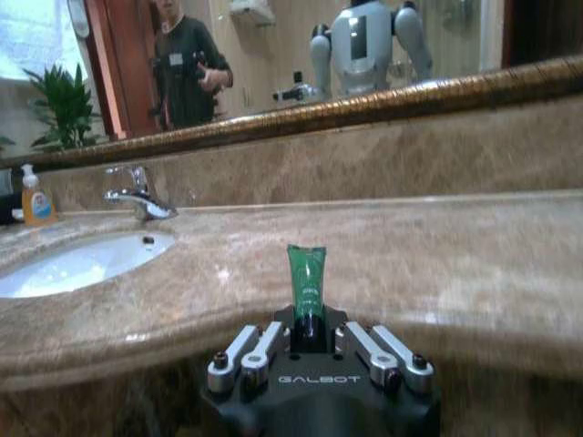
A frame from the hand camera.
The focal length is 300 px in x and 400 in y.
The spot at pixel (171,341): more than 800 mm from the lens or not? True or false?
False.
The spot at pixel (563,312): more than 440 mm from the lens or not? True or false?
False.
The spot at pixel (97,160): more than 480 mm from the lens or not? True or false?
True.
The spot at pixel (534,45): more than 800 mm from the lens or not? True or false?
True.
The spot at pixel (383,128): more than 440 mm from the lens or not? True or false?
True.
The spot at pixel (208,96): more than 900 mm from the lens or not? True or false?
True.
